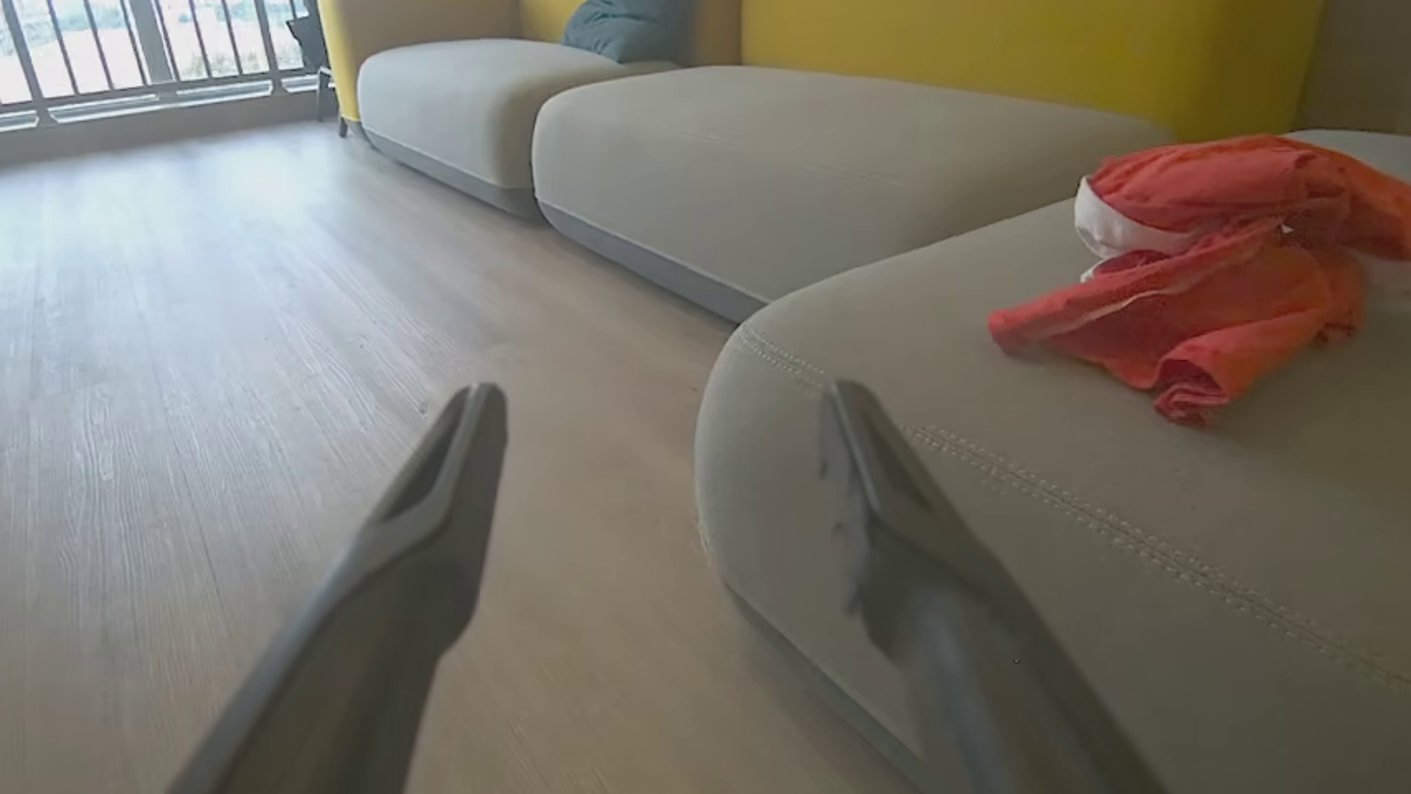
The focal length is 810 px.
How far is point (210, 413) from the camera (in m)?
1.220
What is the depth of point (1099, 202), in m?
0.526
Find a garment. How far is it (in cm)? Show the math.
Position in the image: (1253, 228)
Edge pixels: (1049, 348), (1384, 173)
Size in the image = √((1384 - 1049)² + (348 - 173)²) = 378 px
True size ≈ 21.4 cm
Depth = focal length × true size / size in the image = 810 × 21.4 / 378 = 45.9 cm
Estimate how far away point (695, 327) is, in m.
1.450
